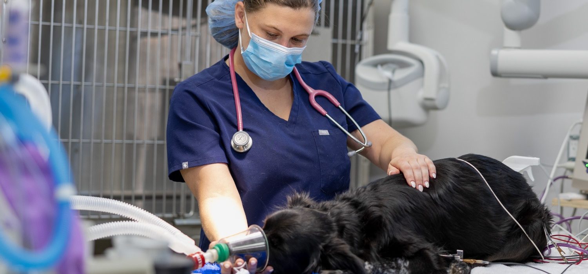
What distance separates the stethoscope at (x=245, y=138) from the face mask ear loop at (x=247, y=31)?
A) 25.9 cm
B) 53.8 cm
A
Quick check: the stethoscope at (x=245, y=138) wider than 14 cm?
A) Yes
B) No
A
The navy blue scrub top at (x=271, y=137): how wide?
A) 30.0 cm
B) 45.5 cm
B
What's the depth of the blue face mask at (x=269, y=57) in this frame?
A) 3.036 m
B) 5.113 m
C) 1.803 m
C
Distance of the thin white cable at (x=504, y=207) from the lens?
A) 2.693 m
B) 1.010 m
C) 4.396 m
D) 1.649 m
D
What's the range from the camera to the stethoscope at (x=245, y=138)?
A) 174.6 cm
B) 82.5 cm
A
